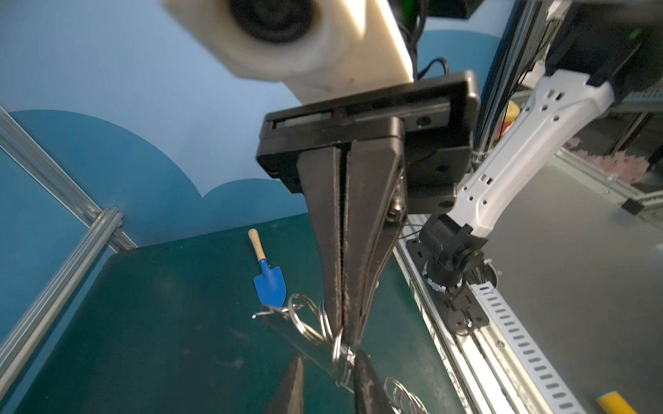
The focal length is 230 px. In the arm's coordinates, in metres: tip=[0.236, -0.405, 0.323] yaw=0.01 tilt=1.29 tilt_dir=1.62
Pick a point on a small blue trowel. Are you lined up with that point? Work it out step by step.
Small blue trowel: at (269, 283)
Where the gripper would land, going straight down: below the image
Error right in the image ≈ -0.153 m
Error up in the image ≈ 0.255 m
Image right, in the arm's axes = (cos(yaw), sin(yaw)) = (cos(0.01), sin(0.01)) = (1.000, 0.010)
Image up, in the arm's axes = (-sin(yaw), cos(yaw)) = (-0.010, 1.000)
Move = error right * image right + error up * image up = -0.153 * (1.000, 0.010) + 0.255 * (-0.010, 1.000) = (-0.156, 0.253) m
New position = tip + move = (0.236, -0.405) + (-0.156, 0.253) = (0.080, -0.152) m
Distance to move = sqrt((-0.156)^2 + 0.253^2) = 0.297 m
Lined up (within 0.02 m)? 0.297 >= 0.02, so no
